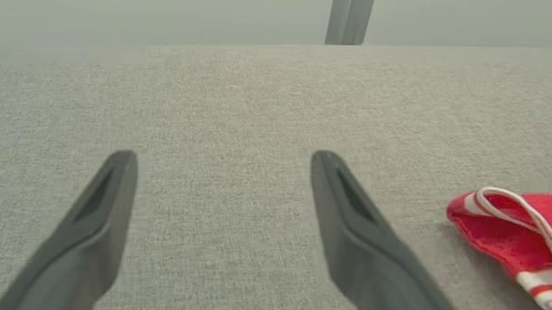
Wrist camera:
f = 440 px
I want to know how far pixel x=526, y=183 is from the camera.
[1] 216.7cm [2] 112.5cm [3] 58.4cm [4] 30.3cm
[4] 30.3cm
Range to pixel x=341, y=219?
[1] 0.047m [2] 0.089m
[2] 0.089m
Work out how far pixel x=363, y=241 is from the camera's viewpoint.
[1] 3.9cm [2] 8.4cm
[2] 8.4cm
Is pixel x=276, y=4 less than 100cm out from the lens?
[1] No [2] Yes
[2] Yes
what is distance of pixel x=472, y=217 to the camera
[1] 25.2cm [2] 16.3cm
[1] 25.2cm
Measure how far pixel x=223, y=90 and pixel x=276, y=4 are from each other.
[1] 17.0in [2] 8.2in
[1] 17.0in
